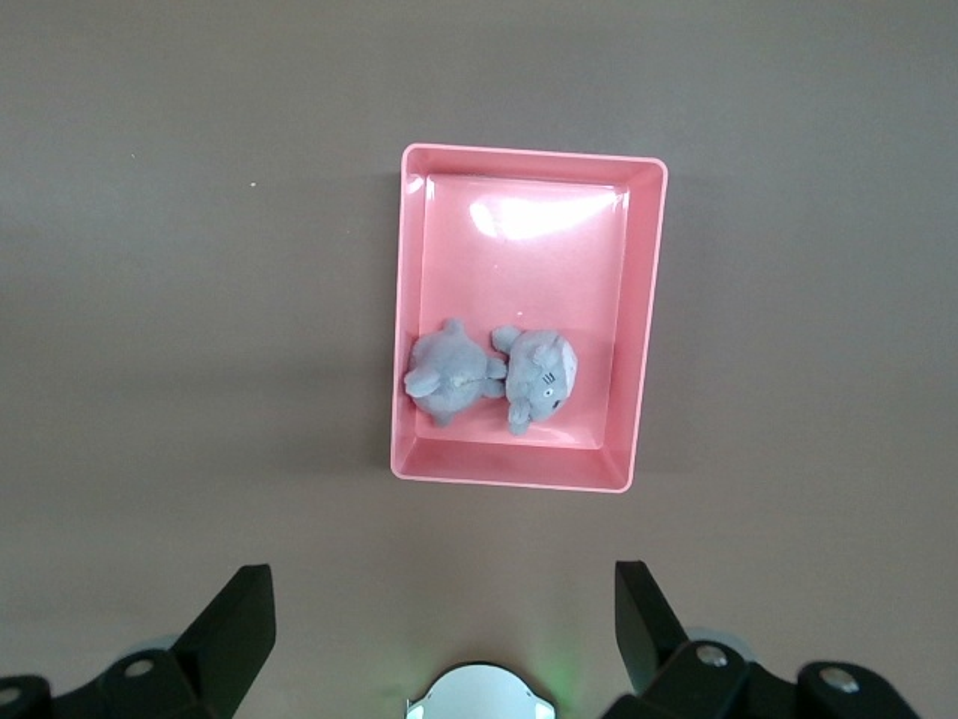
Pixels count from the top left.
Prompt: What would it take, sideways and vertically, for the arm to point at the plush toy located at (544, 363)? In cm, please. Just the number. Use signs: + is left and down.
Response: -7.6, -1.0

Prompt: What's the camera's distance to the plush toy located at (544, 363)? In cm, please. Just the number.
Response: 57.8

